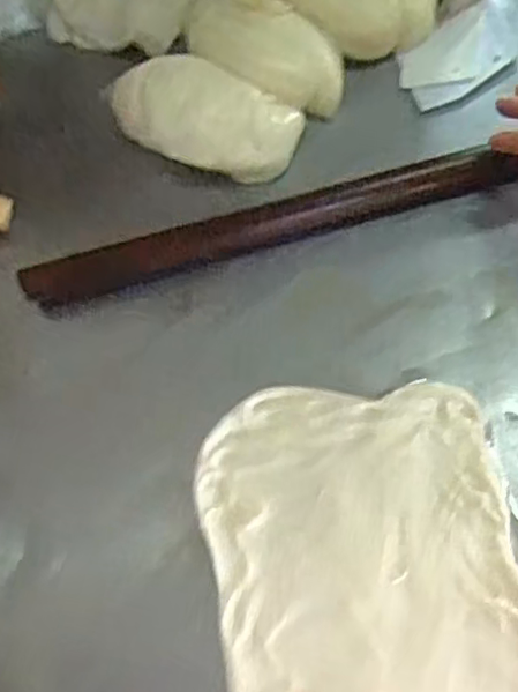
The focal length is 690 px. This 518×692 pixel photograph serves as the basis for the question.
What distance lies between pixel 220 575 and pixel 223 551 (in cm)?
2.1

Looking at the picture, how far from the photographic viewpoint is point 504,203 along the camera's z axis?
2.324ft

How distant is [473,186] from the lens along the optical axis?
0.711m

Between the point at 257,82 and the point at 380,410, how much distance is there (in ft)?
1.208

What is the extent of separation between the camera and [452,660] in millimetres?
513

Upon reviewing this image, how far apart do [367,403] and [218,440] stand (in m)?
0.139

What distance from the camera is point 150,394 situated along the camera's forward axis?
0.788 m

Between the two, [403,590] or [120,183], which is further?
[120,183]

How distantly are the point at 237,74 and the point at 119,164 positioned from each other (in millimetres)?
159

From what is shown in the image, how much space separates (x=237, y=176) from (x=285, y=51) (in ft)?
0.457

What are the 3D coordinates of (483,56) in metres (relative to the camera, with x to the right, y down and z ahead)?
(0.251, -0.306, 0.802)

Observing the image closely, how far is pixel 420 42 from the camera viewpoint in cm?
81.9

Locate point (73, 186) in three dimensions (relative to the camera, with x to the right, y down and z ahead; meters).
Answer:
(-0.187, -0.156, 0.841)

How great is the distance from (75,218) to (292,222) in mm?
250

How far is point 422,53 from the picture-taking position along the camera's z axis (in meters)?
0.809

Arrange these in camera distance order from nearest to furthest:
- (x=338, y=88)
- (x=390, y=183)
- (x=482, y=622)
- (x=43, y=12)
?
(x=482, y=622)
(x=390, y=183)
(x=338, y=88)
(x=43, y=12)

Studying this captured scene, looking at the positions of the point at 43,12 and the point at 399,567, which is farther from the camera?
the point at 43,12

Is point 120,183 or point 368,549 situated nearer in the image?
point 368,549

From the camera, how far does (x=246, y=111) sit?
2.503ft

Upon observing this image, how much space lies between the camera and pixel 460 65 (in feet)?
2.612

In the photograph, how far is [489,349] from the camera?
0.648 metres

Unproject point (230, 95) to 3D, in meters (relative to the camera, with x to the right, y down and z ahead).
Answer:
(-0.019, -0.235, 0.766)

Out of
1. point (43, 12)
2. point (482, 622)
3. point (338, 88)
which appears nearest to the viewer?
point (482, 622)
